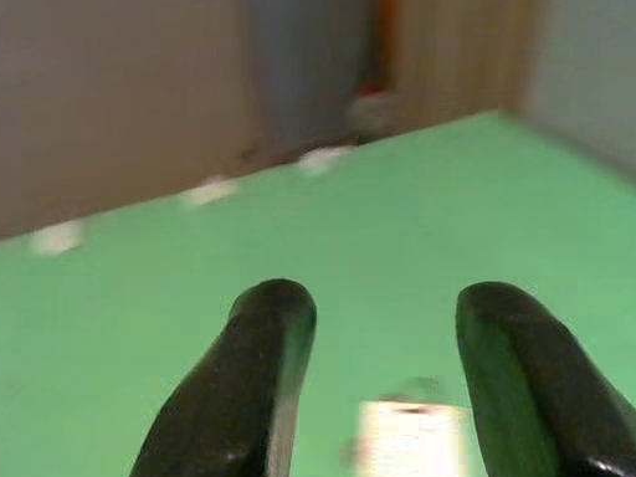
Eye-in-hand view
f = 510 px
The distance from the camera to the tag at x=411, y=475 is 255 mm.
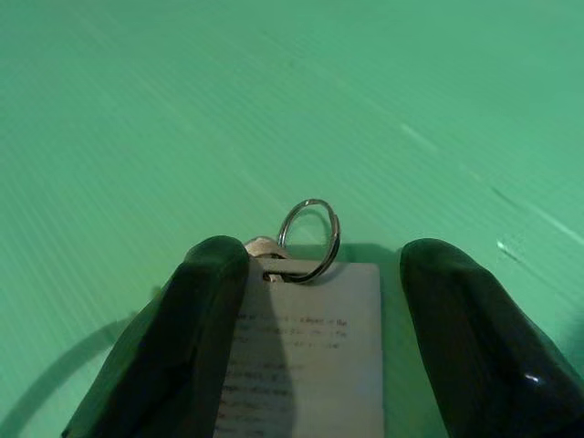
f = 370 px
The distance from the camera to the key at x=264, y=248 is 116 mm.
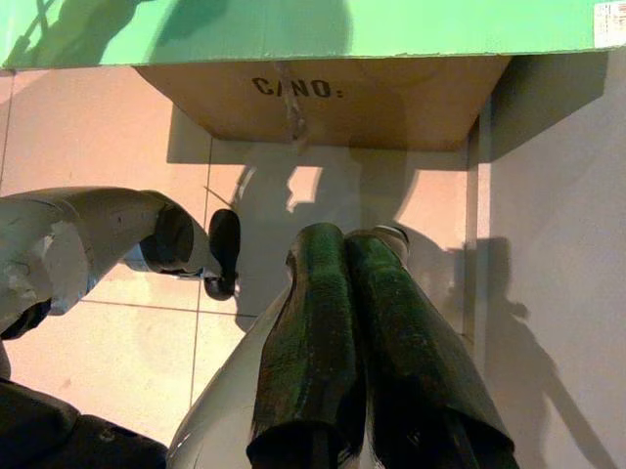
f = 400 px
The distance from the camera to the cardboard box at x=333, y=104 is 504 mm.
